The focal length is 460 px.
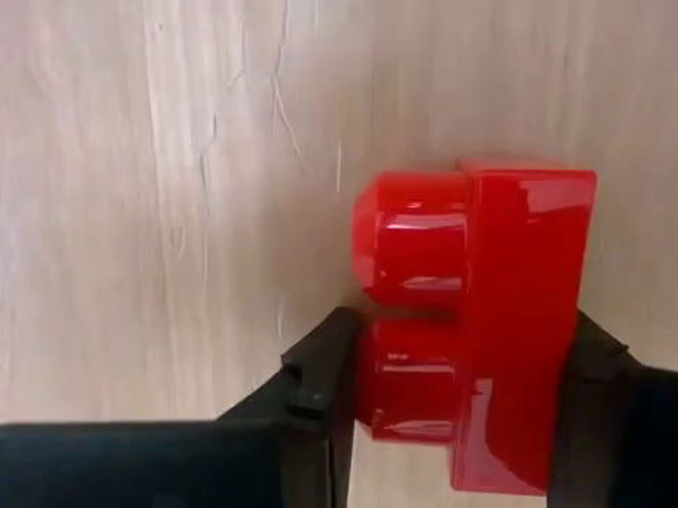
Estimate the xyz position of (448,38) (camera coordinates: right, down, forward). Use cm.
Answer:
(2.1, -4.1, 8.5)

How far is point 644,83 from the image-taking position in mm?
87

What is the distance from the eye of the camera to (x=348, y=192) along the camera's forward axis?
0.09m

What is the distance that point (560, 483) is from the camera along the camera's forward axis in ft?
0.24

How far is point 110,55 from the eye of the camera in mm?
87

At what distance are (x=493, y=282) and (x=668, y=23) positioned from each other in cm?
6.2

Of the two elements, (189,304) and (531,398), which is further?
(189,304)

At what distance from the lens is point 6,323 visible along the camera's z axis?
10.2 centimetres

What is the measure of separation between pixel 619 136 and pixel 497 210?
40mm

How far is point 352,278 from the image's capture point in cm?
9.8

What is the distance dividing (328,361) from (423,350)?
0.02 meters

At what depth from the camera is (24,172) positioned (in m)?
0.09

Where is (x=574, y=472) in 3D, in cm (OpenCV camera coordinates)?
(3.6, 3.3, 6.7)

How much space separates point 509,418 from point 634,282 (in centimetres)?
4.7

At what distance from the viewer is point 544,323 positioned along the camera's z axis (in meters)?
0.07

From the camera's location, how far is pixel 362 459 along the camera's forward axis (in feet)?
0.36

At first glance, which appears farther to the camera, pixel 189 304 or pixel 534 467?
pixel 189 304

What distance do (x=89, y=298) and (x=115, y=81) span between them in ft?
0.15

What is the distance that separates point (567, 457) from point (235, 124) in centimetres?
8.3

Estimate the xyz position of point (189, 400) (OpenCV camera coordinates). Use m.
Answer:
(-0.034, 0.034, 0.107)
